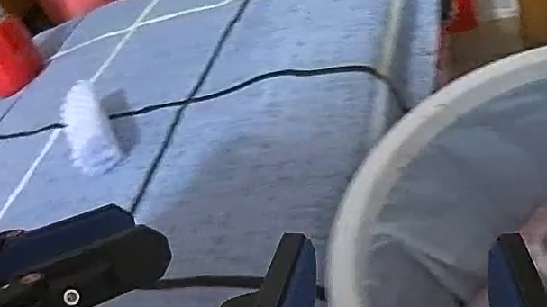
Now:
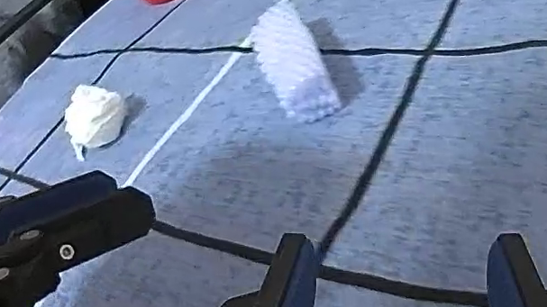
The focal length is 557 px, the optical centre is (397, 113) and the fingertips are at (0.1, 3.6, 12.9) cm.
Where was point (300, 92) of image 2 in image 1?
[86, 151]
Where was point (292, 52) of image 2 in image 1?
[83, 121]
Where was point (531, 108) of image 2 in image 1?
[247, 131]
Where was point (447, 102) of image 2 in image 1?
[192, 139]
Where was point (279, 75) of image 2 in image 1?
[74, 141]
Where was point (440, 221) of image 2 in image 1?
[175, 230]
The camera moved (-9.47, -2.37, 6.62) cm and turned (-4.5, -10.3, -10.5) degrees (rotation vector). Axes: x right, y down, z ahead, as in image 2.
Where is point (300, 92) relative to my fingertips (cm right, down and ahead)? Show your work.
In image 1: (86, 151)
Lens distortion: too large to triangulate
Estimated depth ~ 30.3 cm
Right of the camera = (x - centre x) * depth / focal length = (300 - 397) * 30.3 / 557 = -5.3 cm
Down from the camera = (y - centre y) * depth / focal length = (92 - 113) * 30.3 / 557 = -1.1 cm
From the fingertips = (right, down, depth) - fingertips = (-5.3, -1.1, 30.3) - (0.1, 3.6, 12.9) = (-5.4, -4.7, 17.4) cm
Between the fingers? no
